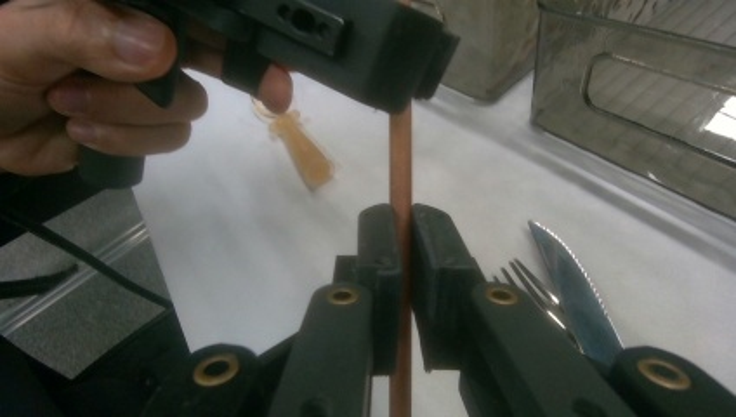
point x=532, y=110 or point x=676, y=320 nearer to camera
point x=676, y=320
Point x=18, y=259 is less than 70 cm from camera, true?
no
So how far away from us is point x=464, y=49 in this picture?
roughly 23.9 cm
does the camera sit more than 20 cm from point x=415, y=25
no
